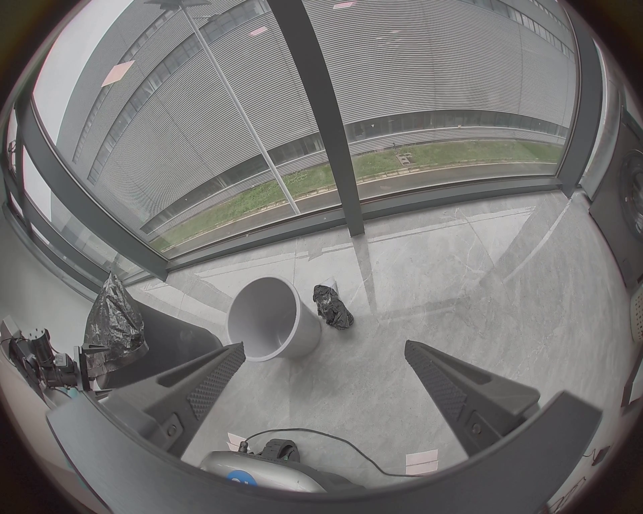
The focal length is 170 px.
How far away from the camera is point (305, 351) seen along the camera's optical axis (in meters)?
0.50

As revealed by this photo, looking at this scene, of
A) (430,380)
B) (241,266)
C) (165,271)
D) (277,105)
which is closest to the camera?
(430,380)

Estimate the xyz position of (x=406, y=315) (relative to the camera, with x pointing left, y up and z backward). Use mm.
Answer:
(-278, -184, -509)

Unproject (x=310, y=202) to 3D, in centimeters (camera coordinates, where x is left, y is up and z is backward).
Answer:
(4.2, 25.9, -79.0)

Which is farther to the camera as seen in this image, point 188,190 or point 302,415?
point 188,190

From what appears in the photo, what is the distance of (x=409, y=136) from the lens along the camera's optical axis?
522 millimetres

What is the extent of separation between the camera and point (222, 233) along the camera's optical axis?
3.071 feet

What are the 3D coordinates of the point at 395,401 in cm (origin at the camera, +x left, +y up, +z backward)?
(-21.8, -41.0, -39.0)

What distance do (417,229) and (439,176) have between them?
0.984 feet

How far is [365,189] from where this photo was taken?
0.74 meters

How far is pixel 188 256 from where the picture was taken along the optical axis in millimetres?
1066

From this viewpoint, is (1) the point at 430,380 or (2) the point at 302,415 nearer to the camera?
(1) the point at 430,380

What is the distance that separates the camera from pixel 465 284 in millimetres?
482

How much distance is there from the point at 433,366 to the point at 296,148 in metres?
0.69

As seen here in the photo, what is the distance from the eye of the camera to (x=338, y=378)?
18.79 inches

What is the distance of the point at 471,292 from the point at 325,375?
55.1 centimetres

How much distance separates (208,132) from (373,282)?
812 mm

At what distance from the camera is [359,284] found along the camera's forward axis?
0.62 metres

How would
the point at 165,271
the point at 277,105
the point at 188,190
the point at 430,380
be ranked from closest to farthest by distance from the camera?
the point at 430,380 → the point at 277,105 → the point at 188,190 → the point at 165,271

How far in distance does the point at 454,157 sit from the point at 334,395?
40.08 inches

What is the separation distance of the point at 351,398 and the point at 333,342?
186 millimetres

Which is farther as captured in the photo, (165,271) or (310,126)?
(165,271)

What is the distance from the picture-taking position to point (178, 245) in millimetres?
1007
